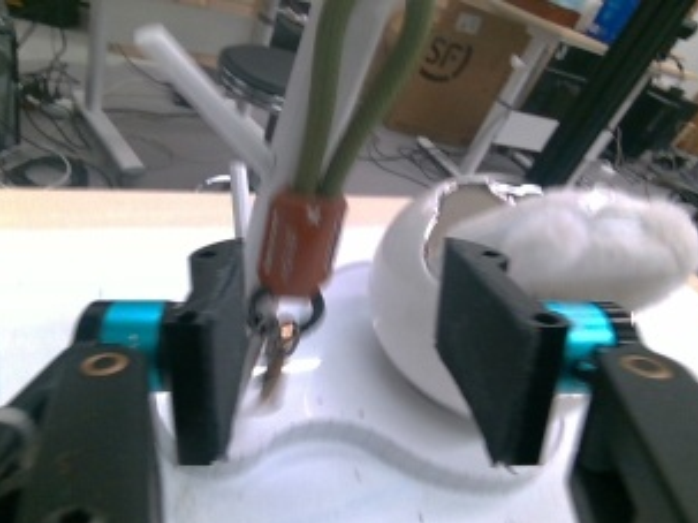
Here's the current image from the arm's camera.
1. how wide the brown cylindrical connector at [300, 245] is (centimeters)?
Probably around 2.1 cm.
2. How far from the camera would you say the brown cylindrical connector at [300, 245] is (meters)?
The brown cylindrical connector at [300, 245] sits about 0.140 m away.
